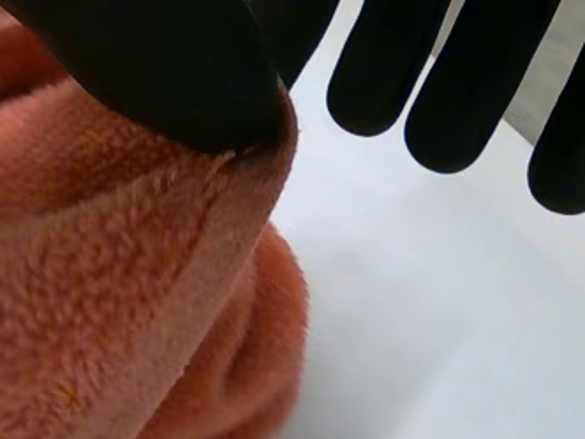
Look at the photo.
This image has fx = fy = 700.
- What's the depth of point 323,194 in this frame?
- The depth is 36.4 cm.
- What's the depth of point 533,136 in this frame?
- The depth is 61.3 cm.
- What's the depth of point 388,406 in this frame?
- The depth is 27.8 cm.
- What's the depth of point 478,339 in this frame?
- The depth is 34.2 cm.
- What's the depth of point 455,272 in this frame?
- The depth is 37.8 cm.
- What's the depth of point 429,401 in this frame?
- The depth is 29.2 cm.
